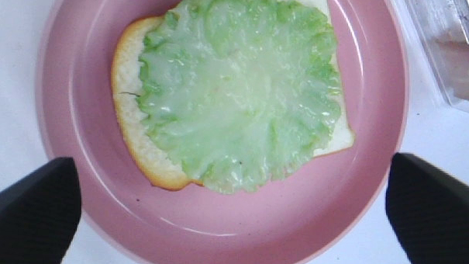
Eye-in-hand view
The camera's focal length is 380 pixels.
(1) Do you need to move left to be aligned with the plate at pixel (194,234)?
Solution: Yes
